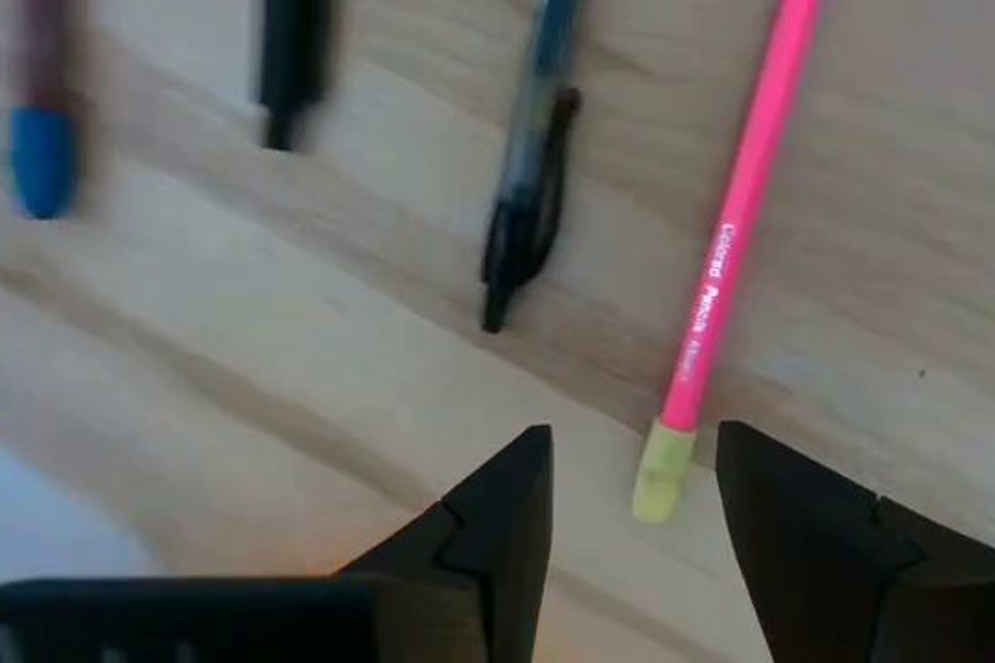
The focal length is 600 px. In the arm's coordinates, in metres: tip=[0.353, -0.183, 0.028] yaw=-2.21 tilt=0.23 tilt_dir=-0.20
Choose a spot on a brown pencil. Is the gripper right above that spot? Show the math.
Brown pencil: pixel (35, 135)
Going straight down, the gripper lands at: (633, 398)
Error right in the image ≈ -0.139 m
Error up in the image ≈ 0.063 m
Image right, in the arm's axes = (cos(yaw), sin(yaw)) = (cos(-2.21), sin(-2.21)) = (-0.597, -0.803)
Image up, in the arm's axes = (-sin(yaw), cos(yaw)) = (0.803, -0.597)
Move = error right × image right + error up × image up = -0.139 × (-0.597, -0.803) + 0.063 × (0.803, -0.597) = (0.134, 0.074) m
Target = tip + move = (0.353, -0.183) + (0.134, 0.074) = (0.487, -0.109) m
Length of the move = √(0.134² + 0.074²) = 0.153 m
Lined up (within 0.02 m)? 0.153 ≥ 0.02, so no
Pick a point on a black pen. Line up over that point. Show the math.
Black pen: pixel (288, 69)
Going straight down, the gripper lands at: (633, 398)
Error right in the image ≈ -0.076 m
Error up in the image ≈ 0.076 m
Image right, in the arm's axes = (cos(yaw), sin(yaw)) = (cos(-2.21), sin(-2.21)) = (-0.597, -0.803)
Image up, in the arm's axes = (-sin(yaw), cos(yaw)) = (0.803, -0.597)
Move = error right × image right + error up × image up = -0.076 × (-0.597, -0.803) + 0.076 × (0.803, -0.597) = (0.106, 0.016) m
Target = tip + move = (0.353, -0.183) + (0.106, 0.016) = (0.459, -0.167) m
Length of the move = √(0.106² + 0.016²) = 0.107 m
Lined up before moving (within 0.02 m)? 0.107 ≥ 0.02, so no
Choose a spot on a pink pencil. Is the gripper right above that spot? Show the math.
Pink pencil: pixel (730, 267)
Going straight down, the gripper lands at: (633, 398)
Error right in the image ≈ 0.021 m
Error up in the image ≈ 0.031 m
Image right, in the arm's axes = (cos(yaw), sin(yaw)) = (cos(-2.21), sin(-2.21)) = (-0.597, -0.803)
Image up, in the arm's axes = (-sin(yaw), cos(yaw)) = (0.803, -0.597)
Move = error right × image right + error up × image up = 0.021 × (-0.597, -0.803) + 0.031 × (0.803, -0.597) = (0.012, -0.035) m
Target = tip + move = (0.353, -0.183) + (0.012, -0.035) = (0.365, -0.218) m
Length of the move = √(0.012² + (-0.035)²) = 0.037 m
Lined up (within 0.02 m)? 0.037 ≥ 0.02, so no
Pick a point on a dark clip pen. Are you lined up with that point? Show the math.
Dark clip pen: pixel (527, 175)
Going straight down, the gripper lands at: (633, 398)
Error right in the image ≈ -0.023 m
Error up in the image ≈ 0.051 m
Image right, in the arm's axes = (cos(yaw), sin(yaw)) = (cos(-2.21), sin(-2.21)) = (-0.597, -0.803)
Image up, in the arm's axes = (-sin(yaw), cos(yaw)) = (0.803, -0.597)
Move = error right × image right + error up × image up = -0.023 × (-0.597, -0.803) + 0.051 × (0.803, -0.597) = (0.055, -0.012) m
Target = tip + move = (0.353, -0.183) + (0.055, -0.012) = (0.408, -0.195) m
Length of the move = √(0.055² + (-0.012)²) = 0.056 m
Lined up (within 0.02 m)? 0.056 ≥ 0.02, so no
